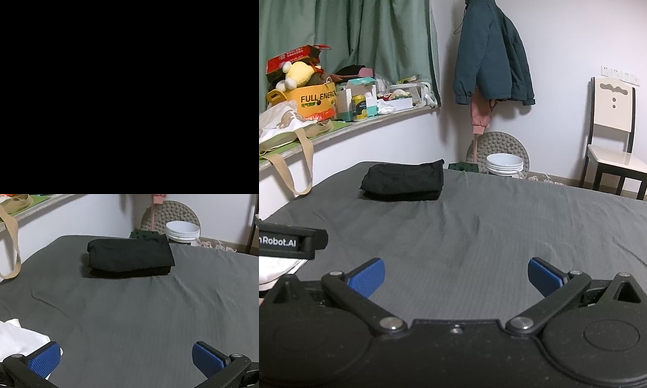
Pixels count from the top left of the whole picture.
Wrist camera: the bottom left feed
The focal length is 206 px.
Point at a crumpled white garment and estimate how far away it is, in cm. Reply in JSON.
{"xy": [9, 340], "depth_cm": 33.4}
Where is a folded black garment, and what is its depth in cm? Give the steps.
Pixel: (130, 258)
Opposite edges: (89, 259), (172, 254)
Size in the image = √((172 − 89)² + (259 − 254)²) = 83 px
Physical size ≈ 20.8 cm
Depth = focal length × physical size / size in the image = 206 × 20.8 / 83 = 51.6 cm
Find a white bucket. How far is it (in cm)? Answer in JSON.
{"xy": [182, 233], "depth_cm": 126.9}
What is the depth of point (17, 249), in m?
0.509
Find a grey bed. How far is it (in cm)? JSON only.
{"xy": [153, 312], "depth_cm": 42.2}
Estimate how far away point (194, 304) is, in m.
0.434
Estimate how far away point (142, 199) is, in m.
1.555
